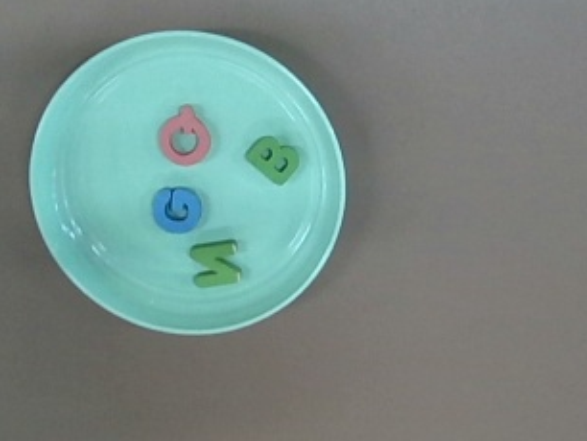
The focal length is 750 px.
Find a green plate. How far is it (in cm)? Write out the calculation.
Pixel: (190, 173)
Opposite edges: (76, 71), (298, 293)
Span in pixels = √((298 − 76)² + (293 − 71)²) = 314 px
True span ≈ 19.7 cm
Depth = focal length × true span / span in pixels = 750 × 19.7 / 314 = 47.1 cm
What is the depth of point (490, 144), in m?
0.49
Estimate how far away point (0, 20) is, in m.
0.46
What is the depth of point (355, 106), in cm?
48.2
